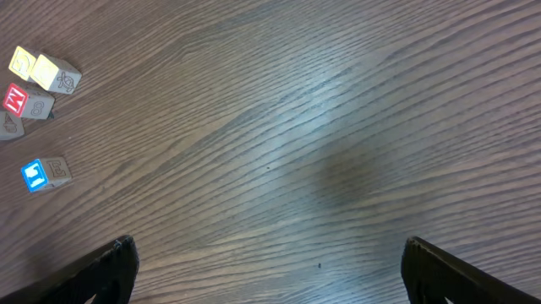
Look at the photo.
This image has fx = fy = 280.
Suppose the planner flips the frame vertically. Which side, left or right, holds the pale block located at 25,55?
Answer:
left
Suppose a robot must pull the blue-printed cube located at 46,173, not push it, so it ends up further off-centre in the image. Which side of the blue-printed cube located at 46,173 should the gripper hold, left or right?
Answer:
left
